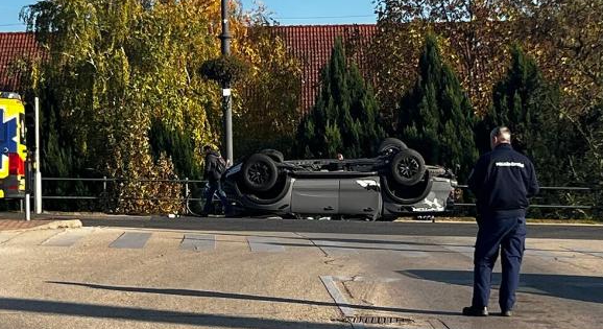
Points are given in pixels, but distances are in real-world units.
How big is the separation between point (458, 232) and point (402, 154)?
8.64 ft

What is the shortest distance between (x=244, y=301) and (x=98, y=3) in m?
25.9

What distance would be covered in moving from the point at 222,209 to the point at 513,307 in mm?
17263

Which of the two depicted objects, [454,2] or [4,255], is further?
[454,2]

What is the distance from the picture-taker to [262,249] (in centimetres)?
1634

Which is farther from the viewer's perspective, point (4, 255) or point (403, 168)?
point (403, 168)

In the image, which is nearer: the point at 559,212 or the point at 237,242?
the point at 237,242

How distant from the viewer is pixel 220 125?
1486 inches

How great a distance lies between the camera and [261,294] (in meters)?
11.5

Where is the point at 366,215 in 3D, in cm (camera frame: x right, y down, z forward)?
(146, 114, 2486)

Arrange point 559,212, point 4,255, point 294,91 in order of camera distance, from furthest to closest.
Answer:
point 294,91
point 559,212
point 4,255

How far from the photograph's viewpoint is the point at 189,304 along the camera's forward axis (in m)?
10.7

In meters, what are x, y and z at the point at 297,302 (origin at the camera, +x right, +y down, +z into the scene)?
(-0.04, 1.35, 10.94)

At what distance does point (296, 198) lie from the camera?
24523 mm

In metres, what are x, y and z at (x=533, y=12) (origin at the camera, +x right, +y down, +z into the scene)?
(7.62, -5.00, 36.46)

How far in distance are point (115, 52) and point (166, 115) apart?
2525mm

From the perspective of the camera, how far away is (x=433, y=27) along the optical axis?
121ft

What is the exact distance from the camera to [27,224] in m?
19.6

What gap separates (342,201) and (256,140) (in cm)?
1389

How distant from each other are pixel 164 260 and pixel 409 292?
12.9ft

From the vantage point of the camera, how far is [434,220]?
28.1 meters

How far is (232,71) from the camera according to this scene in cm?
2914

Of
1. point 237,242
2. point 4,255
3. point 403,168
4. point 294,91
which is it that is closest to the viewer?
point 4,255
